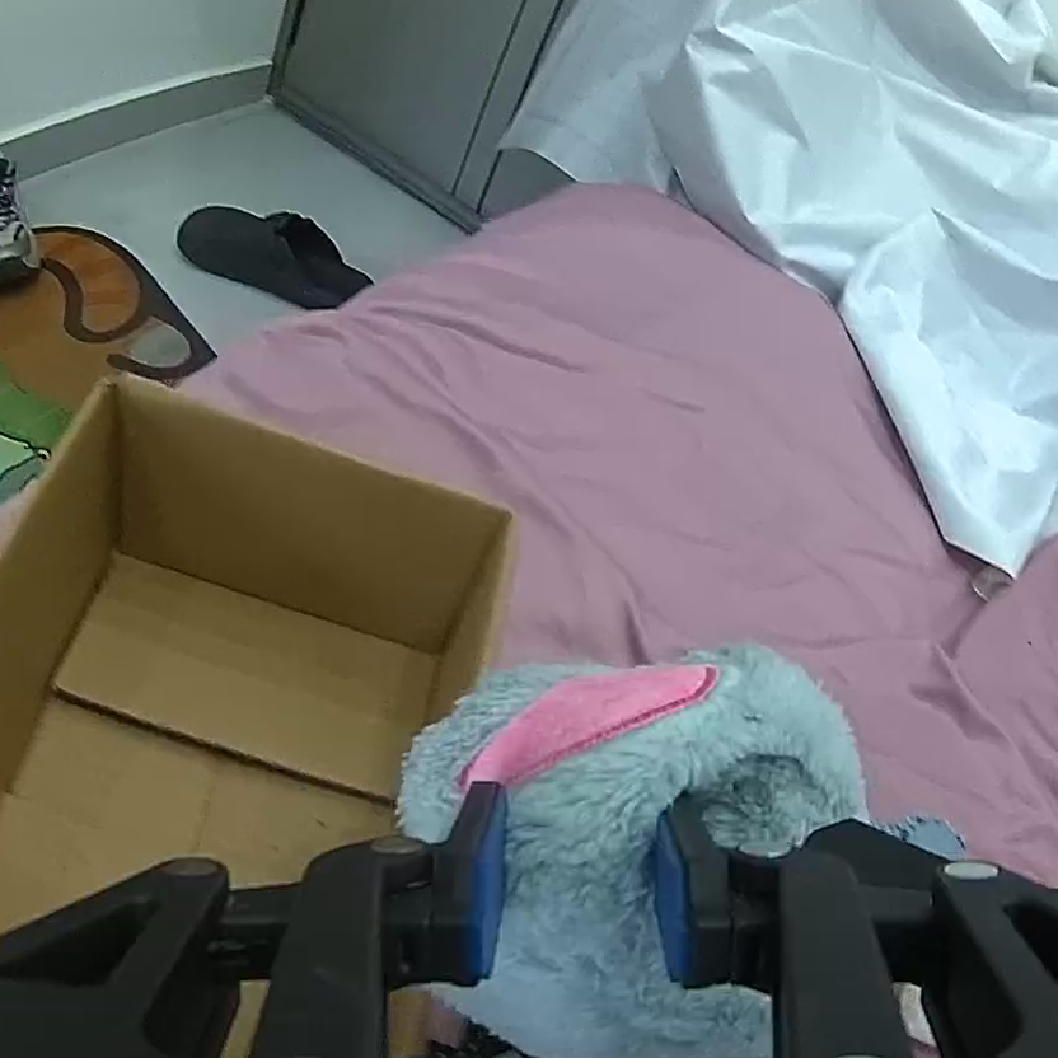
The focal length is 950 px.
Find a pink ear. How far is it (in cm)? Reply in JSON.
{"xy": [590, 710], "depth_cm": 14.5}
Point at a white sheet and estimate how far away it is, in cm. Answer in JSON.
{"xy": [809, 45], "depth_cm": 67.0}
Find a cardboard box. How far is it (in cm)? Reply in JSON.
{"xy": [209, 641], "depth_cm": 34.4}
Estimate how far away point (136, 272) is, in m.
1.091
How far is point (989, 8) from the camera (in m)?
0.739
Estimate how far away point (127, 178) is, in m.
1.214
